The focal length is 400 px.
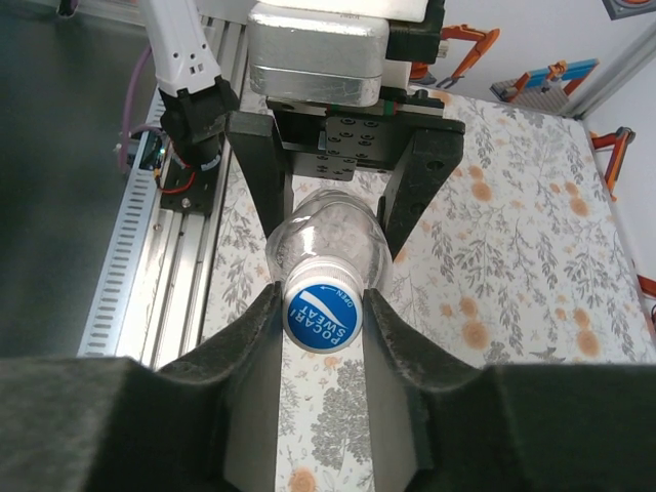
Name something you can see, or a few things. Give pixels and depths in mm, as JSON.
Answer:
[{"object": "blue cap", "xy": [322, 313], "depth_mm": 138}]

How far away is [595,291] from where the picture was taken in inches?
26.37

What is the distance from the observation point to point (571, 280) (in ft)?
2.195

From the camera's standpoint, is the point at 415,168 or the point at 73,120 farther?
the point at 73,120

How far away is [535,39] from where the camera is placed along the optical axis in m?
0.765

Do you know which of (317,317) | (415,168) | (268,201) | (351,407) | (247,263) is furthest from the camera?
(247,263)

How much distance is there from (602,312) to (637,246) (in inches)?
7.48

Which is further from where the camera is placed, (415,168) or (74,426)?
(415,168)

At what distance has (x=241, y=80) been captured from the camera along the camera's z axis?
69.3 cm

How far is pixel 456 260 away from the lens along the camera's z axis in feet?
2.080

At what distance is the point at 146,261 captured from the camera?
52.4 cm

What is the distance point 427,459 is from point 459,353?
553 millimetres

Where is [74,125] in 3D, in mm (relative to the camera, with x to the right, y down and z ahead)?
(-375, -174, 585)

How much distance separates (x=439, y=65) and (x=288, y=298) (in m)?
0.826

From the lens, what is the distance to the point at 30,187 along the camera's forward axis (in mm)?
532

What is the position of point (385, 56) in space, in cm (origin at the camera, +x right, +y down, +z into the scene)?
(1.7, -5.8, 12.5)

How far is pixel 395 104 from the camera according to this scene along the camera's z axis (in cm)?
17.4

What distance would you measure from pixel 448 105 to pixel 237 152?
0.703m
